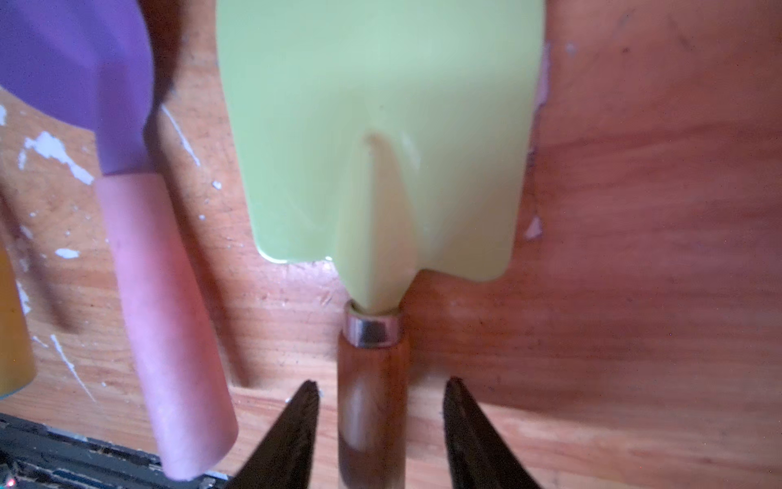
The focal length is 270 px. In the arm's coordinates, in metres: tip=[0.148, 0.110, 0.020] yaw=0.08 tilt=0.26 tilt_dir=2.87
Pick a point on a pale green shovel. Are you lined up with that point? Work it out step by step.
Pale green shovel: pixel (381, 127)
Spot straight below the gripper: (384, 395)
Offset right in the image ≈ -0.003 m
Offset up in the image ≈ 0.080 m
Image right, in the arm's axes = (cos(yaw), sin(yaw)) = (cos(0.08), sin(0.08)) = (0.997, 0.080)
Image up, in the arm's axes = (-sin(yaw), cos(yaw)) = (-0.080, 0.997)
Move = offset right × image right + offset up × image up = -0.003 × (0.997, 0.080) + 0.080 × (-0.080, 0.997) = (-0.009, 0.080) m
Target = tip + move = (0.148, 0.110) + (-0.009, 0.080) = (0.139, 0.190) m
Length of the move = √((-0.009)² + 0.080²) = 0.081 m
Lined up (within 0.02 m)? 0.081 ≥ 0.02, so no
